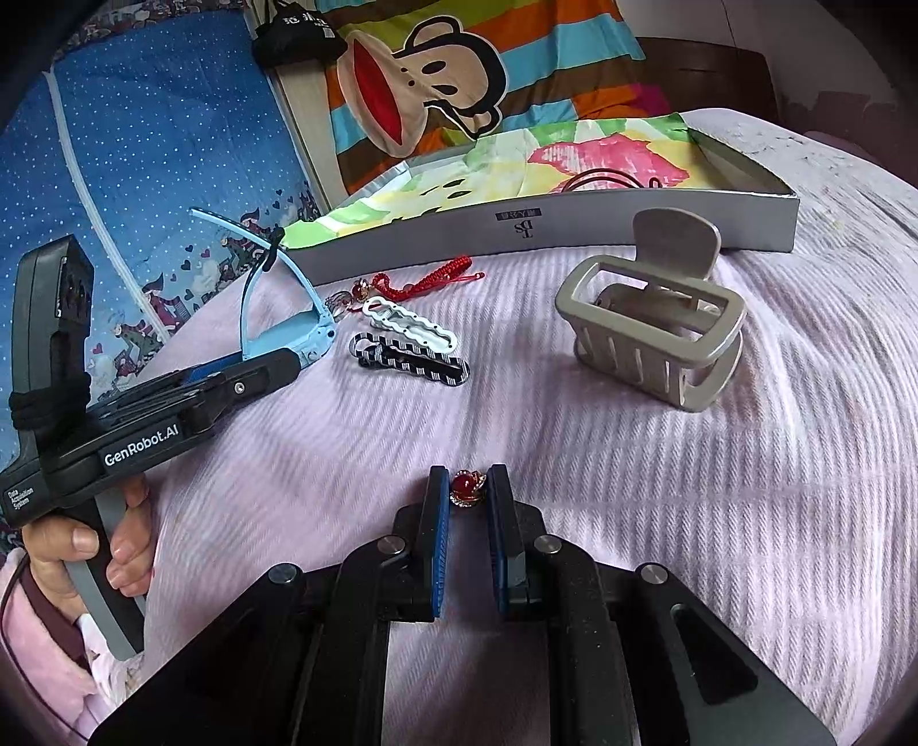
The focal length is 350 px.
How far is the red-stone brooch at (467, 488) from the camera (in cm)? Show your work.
Physical size ≈ 1.2 cm
Edges: (464, 508), (470, 470)
Size in pixels = √((470 - 464)² + (508 - 470)²) = 38 px
Distance = focal length × physical size / size in pixels = 350 × 1.2 / 38 = 11.1 cm
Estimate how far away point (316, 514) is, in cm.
10.9
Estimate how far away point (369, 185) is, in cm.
33.2
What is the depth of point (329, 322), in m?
0.183
